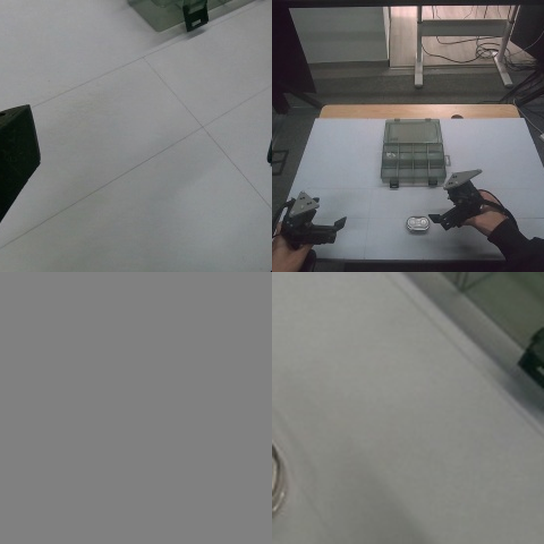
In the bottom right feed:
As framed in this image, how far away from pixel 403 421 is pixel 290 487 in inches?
2.15

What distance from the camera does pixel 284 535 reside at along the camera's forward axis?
15.8 cm

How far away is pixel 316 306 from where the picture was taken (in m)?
0.206

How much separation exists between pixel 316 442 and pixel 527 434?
0.279 ft

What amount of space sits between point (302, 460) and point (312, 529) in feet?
0.094

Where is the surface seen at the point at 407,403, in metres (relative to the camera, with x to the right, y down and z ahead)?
(-0.001, -0.002, 0.188)

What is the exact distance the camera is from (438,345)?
0.201 m

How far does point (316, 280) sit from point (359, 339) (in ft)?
0.137

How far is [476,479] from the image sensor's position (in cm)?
17.6

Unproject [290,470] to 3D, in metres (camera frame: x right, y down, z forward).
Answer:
(-0.048, 0.025, 0.169)

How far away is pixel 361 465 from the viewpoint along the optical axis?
0.569ft

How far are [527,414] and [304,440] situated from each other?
0.092 metres

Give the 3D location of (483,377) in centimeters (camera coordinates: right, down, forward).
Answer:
(3.1, -1.3, 19.6)

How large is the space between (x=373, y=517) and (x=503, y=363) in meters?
0.088

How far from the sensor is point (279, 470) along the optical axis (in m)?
0.154

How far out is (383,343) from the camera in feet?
0.655

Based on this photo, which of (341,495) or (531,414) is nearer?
(341,495)

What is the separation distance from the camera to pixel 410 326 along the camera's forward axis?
205 mm

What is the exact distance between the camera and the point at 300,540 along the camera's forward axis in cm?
15.8
